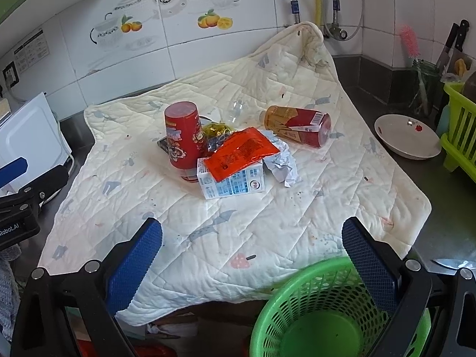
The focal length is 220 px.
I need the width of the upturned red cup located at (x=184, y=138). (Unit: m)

Side to side, the width of the upturned red cup located at (x=184, y=138) is about 0.068 metres.

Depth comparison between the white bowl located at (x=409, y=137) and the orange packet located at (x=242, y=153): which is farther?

Out of the white bowl located at (x=409, y=137) and the orange packet located at (x=242, y=153), the one further from the camera is the white bowl.

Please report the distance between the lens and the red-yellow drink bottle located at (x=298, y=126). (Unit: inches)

The red-yellow drink bottle located at (x=298, y=126) has a depth from the camera of 17.5 inches.

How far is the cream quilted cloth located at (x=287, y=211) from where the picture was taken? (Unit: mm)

The estimated depth of the cream quilted cloth located at (x=287, y=211) from the camera is 347 millimetres.

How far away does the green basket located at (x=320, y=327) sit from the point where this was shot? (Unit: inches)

The green basket located at (x=320, y=327) appears at a camera distance of 15.2 inches.

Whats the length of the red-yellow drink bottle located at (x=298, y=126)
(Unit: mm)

The estimated length of the red-yellow drink bottle located at (x=298, y=126) is 159 millimetres.

